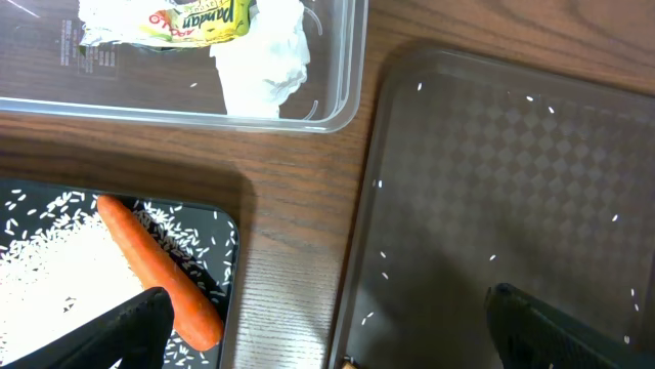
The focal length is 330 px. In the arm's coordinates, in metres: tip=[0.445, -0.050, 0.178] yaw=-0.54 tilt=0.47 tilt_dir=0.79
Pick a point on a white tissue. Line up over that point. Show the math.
White tissue: at (262, 59)
Going straight down, the gripper lands at: (302, 225)
Error right in the picture ~ -0.032 m
Error up in the picture ~ 0.127 m
Picture right, in the arm's axes = (cos(yaw), sin(yaw)) = (cos(-0.54), sin(-0.54)) = (0.858, -0.514)
Picture up, in the arm's axes = (-sin(yaw), cos(yaw)) = (0.514, 0.858)
Move = error right * picture right + error up * picture up = -0.032 * (0.858, -0.514) + 0.127 * (0.514, 0.858) = (0.038, 0.125) m
Goal = tip + move = (0.445, -0.050) + (0.038, 0.125) = (0.483, 0.075) m
Length of the move = sqrt(0.038**2 + 0.125**2) = 0.131 m
Already lined up (within 0.02 m)? 0.131 >= 0.02, so no
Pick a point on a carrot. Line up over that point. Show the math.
Carrot: at (197, 324)
Going straight down, the gripper lands at: (302, 225)
Error right in the picture ~ -0.079 m
Error up in the picture ~ -0.071 m
Picture right, in the arm's axes = (cos(yaw), sin(yaw)) = (cos(-0.54), sin(-0.54)) = (0.858, -0.514)
Picture up, in the arm's axes = (-sin(yaw), cos(yaw)) = (0.514, 0.858)
Move = error right * picture right + error up * picture up = -0.079 * (0.858, -0.514) + (-0.071) * (0.514, 0.858) = (-0.104, -0.020) m
Goal = tip + move = (0.445, -0.050) + (-0.104, -0.020) = (0.341, -0.070) m
Length of the move = sqrt((-0.104)**2 + (-0.020)**2) = 0.106 m
Already lined up (within 0.02 m)? 0.106 >= 0.02, so no
